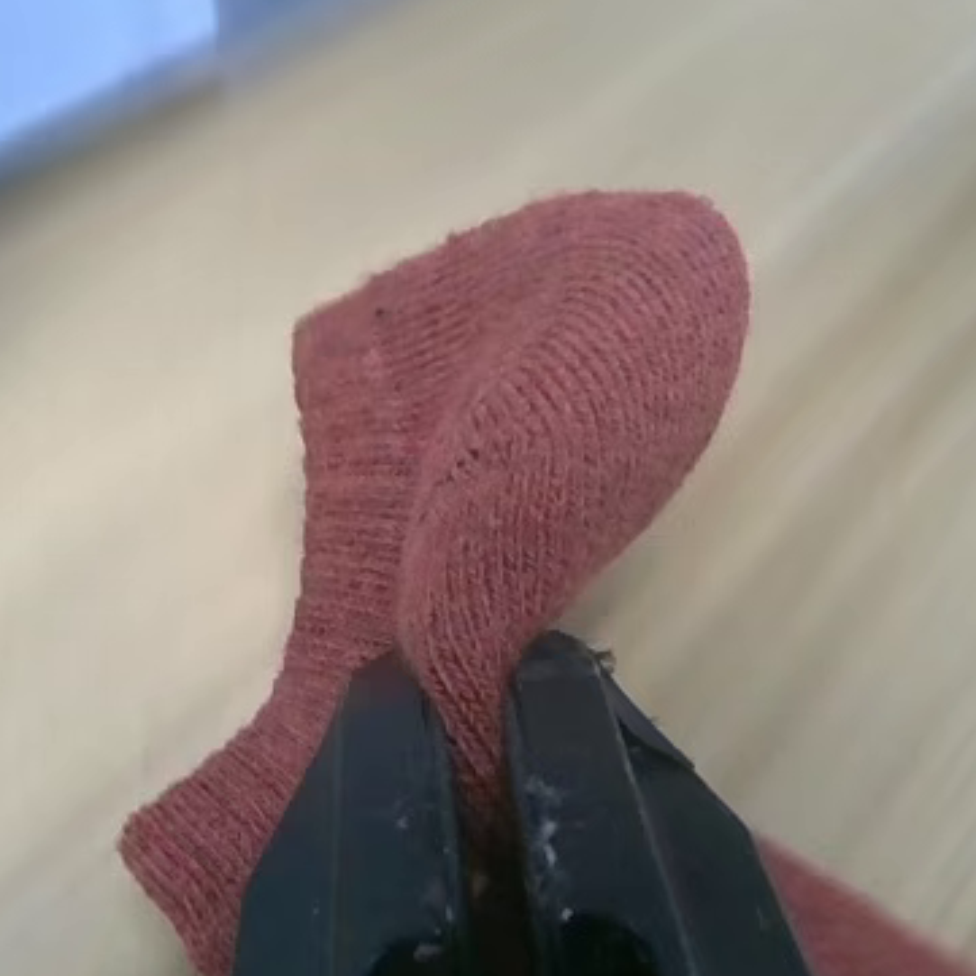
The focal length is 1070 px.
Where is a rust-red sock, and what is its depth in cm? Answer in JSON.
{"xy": [517, 428], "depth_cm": 9.3}
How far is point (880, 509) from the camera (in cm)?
19.7
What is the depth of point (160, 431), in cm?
19.4
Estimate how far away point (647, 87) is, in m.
0.27
